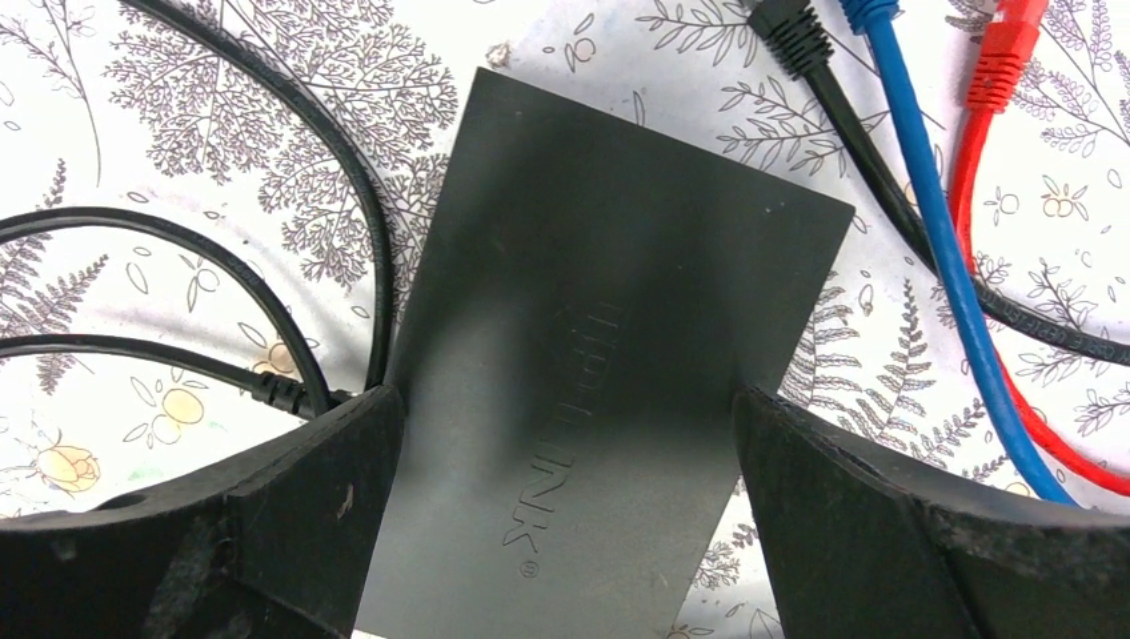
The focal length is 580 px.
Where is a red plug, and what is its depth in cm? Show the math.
Pixel: (1010, 39)
Edge pixels: (982, 46), (1028, 61)
Apparent size = √((1028 - 982)² + (61 - 46)²) = 48 px
Actual size ≈ 1.2 cm
Depth = focal length × actual size / apparent size = 580 × 1.2 / 48 = 14.5 cm
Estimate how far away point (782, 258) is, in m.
0.144
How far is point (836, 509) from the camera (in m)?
0.092
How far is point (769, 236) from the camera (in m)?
0.143
